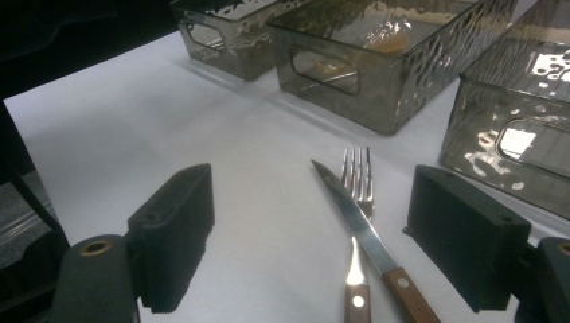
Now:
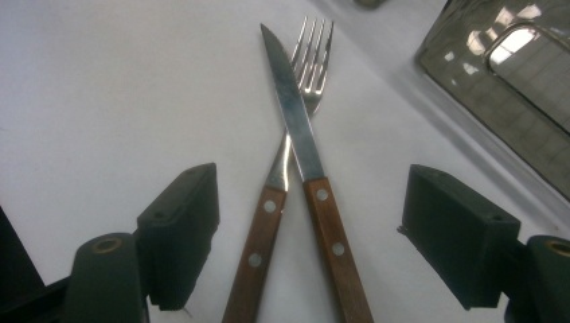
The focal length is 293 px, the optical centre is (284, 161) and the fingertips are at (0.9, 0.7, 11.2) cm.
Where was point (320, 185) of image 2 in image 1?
[398, 274]
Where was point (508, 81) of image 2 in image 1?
[526, 161]
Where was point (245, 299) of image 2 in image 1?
out of view
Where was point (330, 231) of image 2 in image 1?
[422, 315]
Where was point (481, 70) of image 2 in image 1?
[499, 159]
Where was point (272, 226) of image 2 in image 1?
[365, 318]
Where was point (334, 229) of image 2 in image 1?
[424, 313]
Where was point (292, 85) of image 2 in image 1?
[347, 199]
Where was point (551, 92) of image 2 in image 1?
[567, 167]
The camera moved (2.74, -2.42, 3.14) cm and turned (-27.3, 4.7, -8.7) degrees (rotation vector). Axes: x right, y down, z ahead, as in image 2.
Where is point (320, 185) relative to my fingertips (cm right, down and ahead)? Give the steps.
Same point in image 1: (398, 274)
Lens distortion: small
Without the rotation = (398, 274) rotated by (27.3, -4.7, 8.7) degrees = (357, 141)
Parallax in y = 141 - 185 = -44 px
Pixels from centre = 141 - 161 = -20 px
Depth = (focal length · move down - pixels from centre · move ahead) / parallax = (293 · (-2.42) - (-20) · 3.14) / (-44) = (-709.06 - (-62.8)) / (-44) = -646.26 / (-44) = 14.7 cm
Right of the camera = (x - centre x) · depth / focal length = (320 - 284) · 14.7 / 293 = 1.8 cm
Down from the camera = (y - centre y) · depth / focal length = (185 - 161) · 14.7 / 293 = 1.2 cm
From the fingertips = (right, down, depth) - fingertips = (1.8, 1.2, 14.7) - (0.9, 0.7, 11.2) = (0.9, 0.5, 3.5) cm
If I closed now, would that point be between the fingertips? no
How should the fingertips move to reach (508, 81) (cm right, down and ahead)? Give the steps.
Same point in image 1: (526, 161)
Lens distortion: small
Without the rotation = (526, 161) rotated by (27.3, -4.7, 8.7) degrees = (514, 54)
Parallax in y = 54 - 81 = -27 px
Pixels from centre = 54 - 161 = -107 px
Depth = (focal length · move down - pixels from centre · move ahead) / parallax = (293 · (-2.42) - (-107) · 3.14) / (-27) = (-709.06 - (-335.98)) / (-27) = -373.08 / (-27) = 13.8 cm
Right of the camera ≈ 10.7 cm
Down from the camera ≈ -3.8 cm
From the fingertips = (right, down, depth) - fingertips = (10.7, -3.8, 13.8) - (0.9, 0.7, 11.2) = (9.8, -4.5, 2.6) cm
If I closed now, would that point be between the fingertips? no
